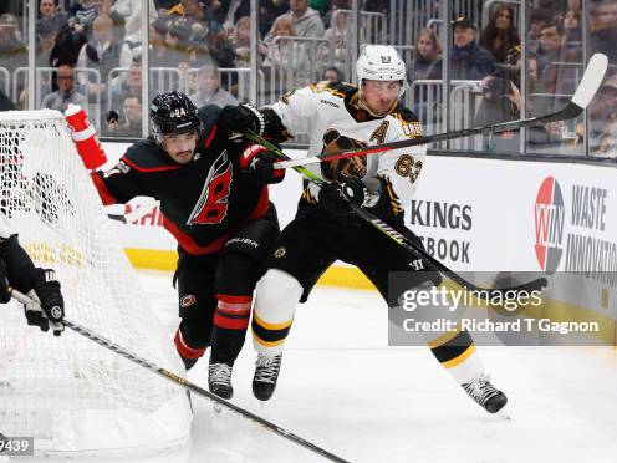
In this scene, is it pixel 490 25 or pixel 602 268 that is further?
pixel 490 25

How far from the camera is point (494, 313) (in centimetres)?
1083

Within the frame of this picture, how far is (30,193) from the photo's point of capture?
809cm

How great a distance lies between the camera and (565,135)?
10865 mm

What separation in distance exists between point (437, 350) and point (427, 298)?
0.54ft

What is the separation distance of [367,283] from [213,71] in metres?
2.36

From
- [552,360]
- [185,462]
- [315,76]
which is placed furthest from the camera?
[315,76]

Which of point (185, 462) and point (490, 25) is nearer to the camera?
point (185, 462)

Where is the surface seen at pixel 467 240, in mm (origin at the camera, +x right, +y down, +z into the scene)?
(711, 42, 11597)

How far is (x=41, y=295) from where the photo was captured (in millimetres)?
6446

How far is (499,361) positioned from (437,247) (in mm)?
2426

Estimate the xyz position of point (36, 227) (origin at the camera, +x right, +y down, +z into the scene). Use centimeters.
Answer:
(-86, -1, 817)

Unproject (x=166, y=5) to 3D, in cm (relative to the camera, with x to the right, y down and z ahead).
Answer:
(-81, -128, 1467)

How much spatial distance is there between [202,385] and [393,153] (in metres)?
1.49

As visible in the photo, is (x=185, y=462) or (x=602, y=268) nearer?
(x=185, y=462)

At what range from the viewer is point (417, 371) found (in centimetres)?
926

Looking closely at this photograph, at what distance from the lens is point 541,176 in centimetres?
1083

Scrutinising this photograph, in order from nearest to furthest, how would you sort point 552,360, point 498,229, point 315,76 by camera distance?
point 552,360 → point 498,229 → point 315,76

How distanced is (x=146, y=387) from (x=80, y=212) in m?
0.80

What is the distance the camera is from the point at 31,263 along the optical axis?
21.5ft

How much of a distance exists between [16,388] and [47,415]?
22cm

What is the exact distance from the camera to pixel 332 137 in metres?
7.92

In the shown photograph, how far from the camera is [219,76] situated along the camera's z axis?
14.5m
